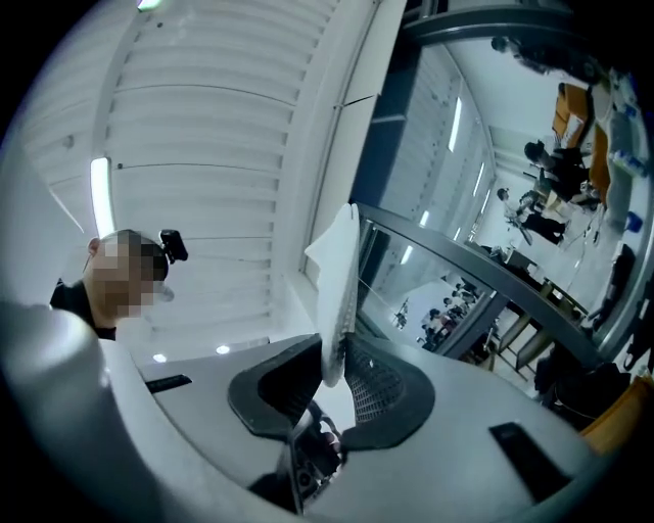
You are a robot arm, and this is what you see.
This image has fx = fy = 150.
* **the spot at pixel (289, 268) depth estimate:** 1732 millimeters
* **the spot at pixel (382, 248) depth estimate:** 976 millimeters
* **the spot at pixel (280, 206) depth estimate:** 1538 millimeters
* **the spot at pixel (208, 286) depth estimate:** 1613 millimeters
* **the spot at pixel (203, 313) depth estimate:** 1716 millimeters
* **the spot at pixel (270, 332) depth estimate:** 2124 millimeters
